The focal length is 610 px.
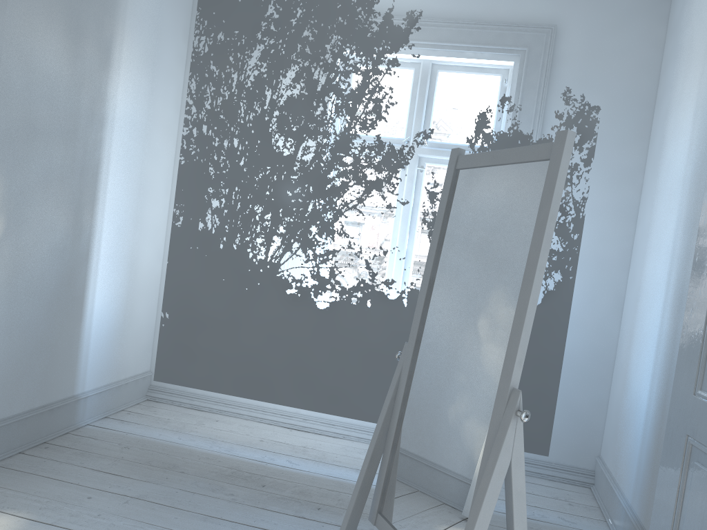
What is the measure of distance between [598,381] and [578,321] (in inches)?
13.9

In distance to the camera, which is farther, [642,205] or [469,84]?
[469,84]

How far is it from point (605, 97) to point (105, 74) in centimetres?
268

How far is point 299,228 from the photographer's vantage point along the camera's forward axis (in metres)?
3.23

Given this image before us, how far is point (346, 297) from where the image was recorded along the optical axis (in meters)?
3.19

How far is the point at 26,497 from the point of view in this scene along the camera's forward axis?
7.99ft

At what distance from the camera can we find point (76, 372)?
10.7 feet

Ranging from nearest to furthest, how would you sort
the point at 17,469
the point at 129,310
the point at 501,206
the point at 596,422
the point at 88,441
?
1. the point at 501,206
2. the point at 17,469
3. the point at 88,441
4. the point at 596,422
5. the point at 129,310

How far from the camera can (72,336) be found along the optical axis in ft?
10.4

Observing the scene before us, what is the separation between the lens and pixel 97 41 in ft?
9.99

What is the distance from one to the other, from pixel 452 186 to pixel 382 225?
200 centimetres

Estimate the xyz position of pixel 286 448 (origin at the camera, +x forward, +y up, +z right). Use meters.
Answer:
(3.40, -0.96, -0.37)

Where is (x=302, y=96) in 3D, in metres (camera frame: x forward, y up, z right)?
(3.21, 0.94, -0.27)

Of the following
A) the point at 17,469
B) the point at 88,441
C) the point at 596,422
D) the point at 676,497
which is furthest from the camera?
the point at 596,422

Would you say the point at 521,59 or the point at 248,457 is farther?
the point at 521,59

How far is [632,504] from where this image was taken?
2723 millimetres

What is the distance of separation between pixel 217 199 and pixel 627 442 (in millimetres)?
2415

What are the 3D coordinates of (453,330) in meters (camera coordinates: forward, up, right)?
(1.65, -0.15, 0.27)

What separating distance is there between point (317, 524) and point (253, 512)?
0.91 feet

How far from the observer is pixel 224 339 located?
3.33 m

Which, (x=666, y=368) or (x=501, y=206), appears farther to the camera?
(x=666, y=368)

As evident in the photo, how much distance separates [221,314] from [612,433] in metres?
2.18

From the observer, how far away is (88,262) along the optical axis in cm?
323
